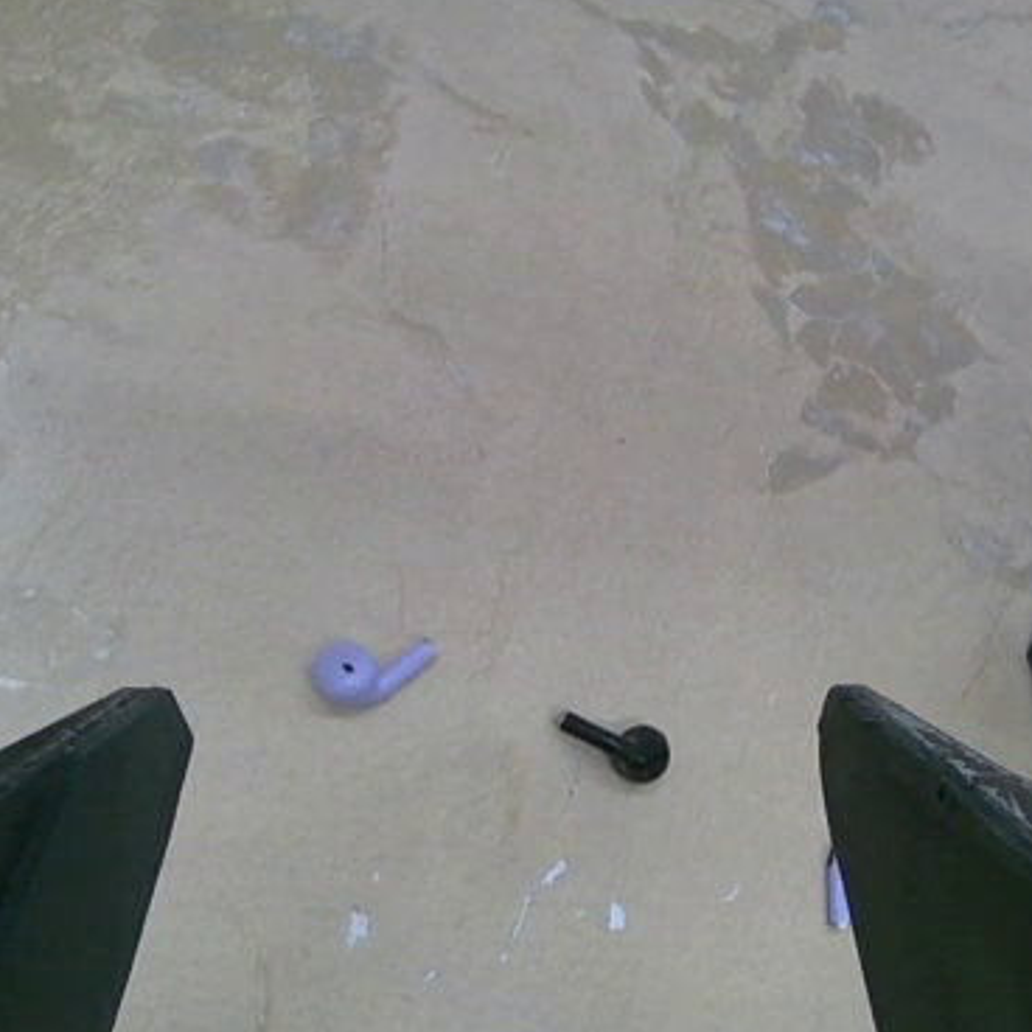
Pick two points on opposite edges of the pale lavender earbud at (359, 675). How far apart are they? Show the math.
Actual span ≈ 2.8 cm
Opposite edges: (312, 677), (419, 673)
Apparent span = √((419 - 312)² + (677 - 673)²) = 107 px
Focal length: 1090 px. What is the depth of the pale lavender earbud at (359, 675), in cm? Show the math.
Distance = focal length × actual span / apparent span = 1090 × 2.8 / 107 = 28.5 cm
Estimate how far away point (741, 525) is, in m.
0.342
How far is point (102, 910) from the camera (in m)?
0.122
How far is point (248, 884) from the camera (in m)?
0.261
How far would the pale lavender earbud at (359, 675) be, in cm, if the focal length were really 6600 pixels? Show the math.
Distance = focal length × actual span / apparent span = 6600 × 2.8 / 107 = 172.7 cm
